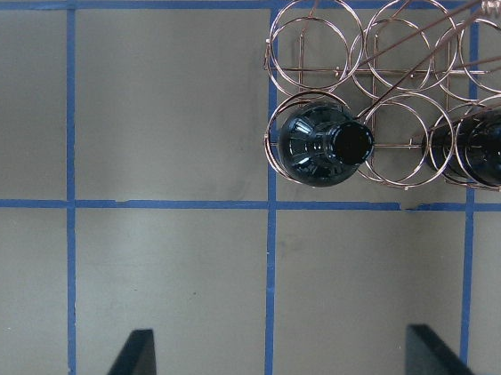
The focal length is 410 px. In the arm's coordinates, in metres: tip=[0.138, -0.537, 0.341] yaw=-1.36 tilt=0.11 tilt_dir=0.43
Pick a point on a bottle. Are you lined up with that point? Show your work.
Bottle: pixel (325, 145)
Where the gripper would land: (264, 236)
Gap right in the picture ≈ 0.034 m
Gap up in the picture ≈ 0.084 m
Picture right, in the arm's axes = (cos(yaw), sin(yaw)) = (cos(-1.36), sin(-1.36)) = (0.209, -0.978)
Picture up, in the arm's axes = (-sin(yaw), cos(yaw)) = (0.978, 0.209)
Move = gap right × picture right + gap up × picture up = 0.034 × (0.209, -0.978) + 0.084 × (0.978, 0.209) = (0.089, -0.016) m
Target = tip + move = (0.138, -0.537) + (0.089, -0.016) = (0.227, -0.553) m
Length of the move = √(0.089² + (-0.016)²) = 0.090 m
Lined up (within 0.02 m)? 0.090 ≥ 0.02, so no
